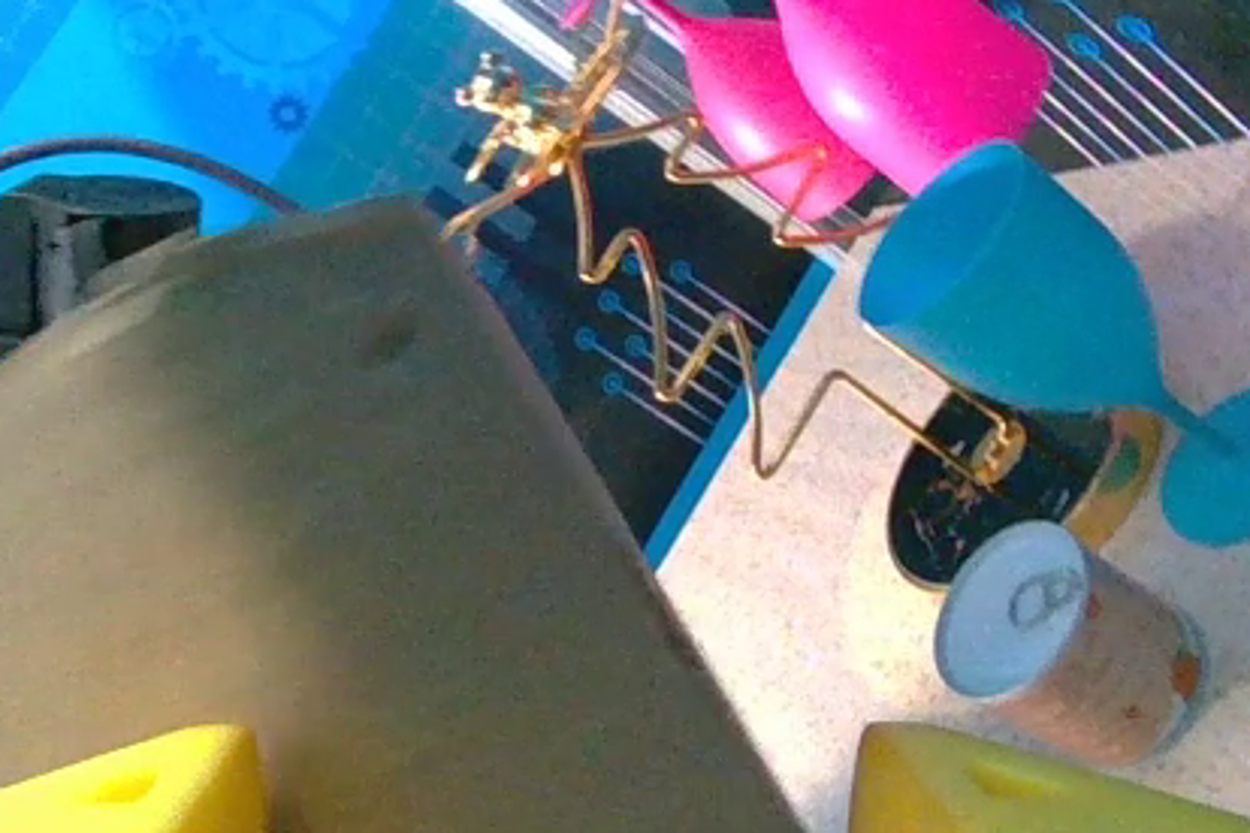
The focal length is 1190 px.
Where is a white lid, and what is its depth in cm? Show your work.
Position in the image: (1012, 605)
Edges: (961, 694), (1060, 528)
Size in pixels = √((1060 - 961)² + (694 - 528)²) = 193 px
True size ≈ 7.3 cm
Depth = focal length × true size / size in pixels = 1190 × 7.3 / 193 = 45.0 cm
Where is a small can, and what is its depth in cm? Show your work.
Position in the image: (1073, 650)
Edges: (1018, 728), (1120, 575)
Size in pixels = √((1120 - 1018)² + (728 - 575)²) = 184 px
True size ≈ 6.7 cm
Depth = focal length × true size / size in pixels = 1190 × 6.7 / 184 = 43.3 cm
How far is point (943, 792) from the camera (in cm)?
7.6
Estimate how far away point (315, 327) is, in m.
0.099
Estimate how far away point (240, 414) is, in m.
0.095
